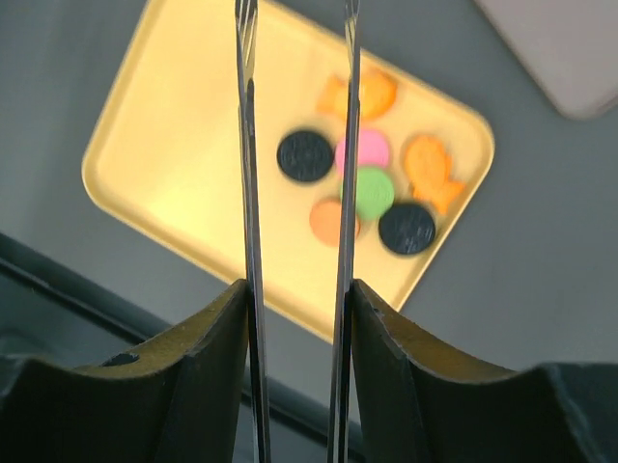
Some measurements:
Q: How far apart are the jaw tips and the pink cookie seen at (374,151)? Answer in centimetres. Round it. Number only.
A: 19
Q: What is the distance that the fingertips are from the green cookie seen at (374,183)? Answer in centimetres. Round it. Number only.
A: 18
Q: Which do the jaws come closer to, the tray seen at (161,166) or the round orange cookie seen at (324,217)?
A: round orange cookie
